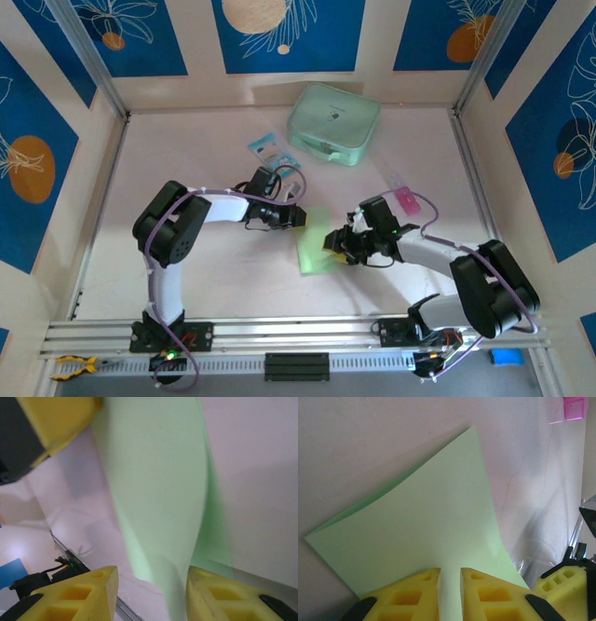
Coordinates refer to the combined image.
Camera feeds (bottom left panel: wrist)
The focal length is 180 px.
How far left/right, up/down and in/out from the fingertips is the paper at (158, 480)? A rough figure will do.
0 cm to the right; 4 cm up; 4 cm forward.
